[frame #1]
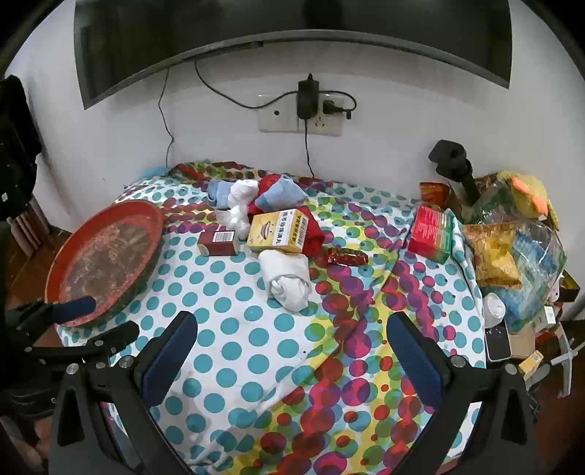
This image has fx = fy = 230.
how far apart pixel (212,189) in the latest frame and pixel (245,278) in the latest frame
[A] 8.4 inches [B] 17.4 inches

[A] 8.4 inches

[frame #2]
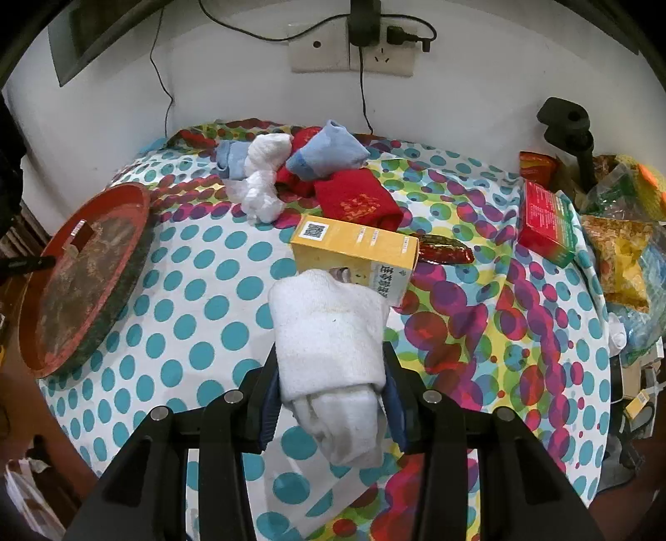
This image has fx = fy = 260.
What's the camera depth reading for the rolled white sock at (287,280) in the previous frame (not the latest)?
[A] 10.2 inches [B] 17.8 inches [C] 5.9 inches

[A] 10.2 inches

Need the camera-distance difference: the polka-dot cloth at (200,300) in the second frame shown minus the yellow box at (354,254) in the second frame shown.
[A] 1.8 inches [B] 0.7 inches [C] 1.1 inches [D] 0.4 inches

[A] 1.8 inches

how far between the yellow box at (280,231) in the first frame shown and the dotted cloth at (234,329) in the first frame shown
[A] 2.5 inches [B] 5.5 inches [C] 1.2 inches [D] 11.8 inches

[B] 5.5 inches

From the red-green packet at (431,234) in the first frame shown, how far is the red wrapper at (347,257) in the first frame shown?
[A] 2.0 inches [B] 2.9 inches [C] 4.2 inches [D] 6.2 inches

[D] 6.2 inches

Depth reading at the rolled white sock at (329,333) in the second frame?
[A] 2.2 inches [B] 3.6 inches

[B] 3.6 inches

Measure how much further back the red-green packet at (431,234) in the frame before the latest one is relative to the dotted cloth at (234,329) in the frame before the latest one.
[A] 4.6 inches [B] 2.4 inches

[B] 2.4 inches

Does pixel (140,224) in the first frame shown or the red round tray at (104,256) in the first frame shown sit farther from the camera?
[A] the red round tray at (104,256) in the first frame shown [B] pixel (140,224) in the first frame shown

[B] pixel (140,224) in the first frame shown

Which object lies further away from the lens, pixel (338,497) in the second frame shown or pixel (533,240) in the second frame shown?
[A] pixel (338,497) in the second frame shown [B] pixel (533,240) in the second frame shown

[B] pixel (533,240) in the second frame shown

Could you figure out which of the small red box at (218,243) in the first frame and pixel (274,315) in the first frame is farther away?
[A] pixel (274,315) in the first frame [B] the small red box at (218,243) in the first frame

[B] the small red box at (218,243) in the first frame

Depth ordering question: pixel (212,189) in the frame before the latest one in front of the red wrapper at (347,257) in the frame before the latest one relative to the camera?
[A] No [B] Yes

[A] No

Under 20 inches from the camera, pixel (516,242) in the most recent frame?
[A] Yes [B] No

[A] Yes

